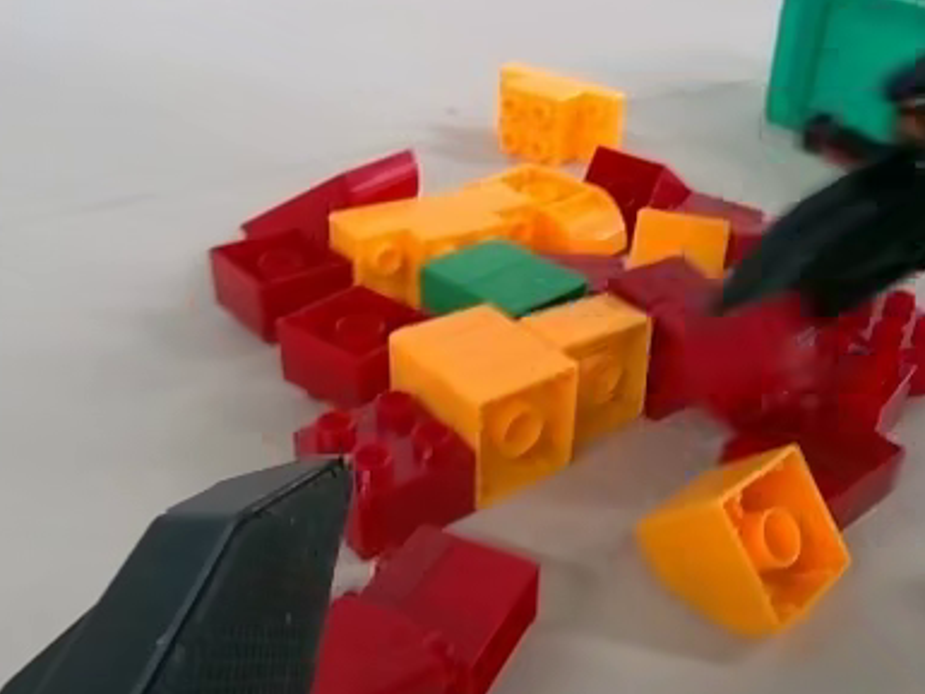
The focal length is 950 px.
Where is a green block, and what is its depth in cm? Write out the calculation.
Pixel: (498, 274)
Endpoints: (421, 278), (585, 278)
Size in pixels = 585 - 421 = 164 px
Physical size ~ 4.5 cm
Depth = focal length * physical size / size in pixels = 950 * 4.5 / 164 = 26.1 cm
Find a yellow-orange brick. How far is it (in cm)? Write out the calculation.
Pixel: (488, 378)
Endpoints: (443, 317), (552, 470)
Size in pixels = sqrt((552 - 443)**2 + (470 - 317)**2) = 188 px
Physical size ~ 4.5 cm
Depth = focal length * physical size / size in pixels = 950 * 4.5 / 188 = 22.7 cm
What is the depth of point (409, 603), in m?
0.164
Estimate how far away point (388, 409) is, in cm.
20.4
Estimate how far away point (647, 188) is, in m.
0.330
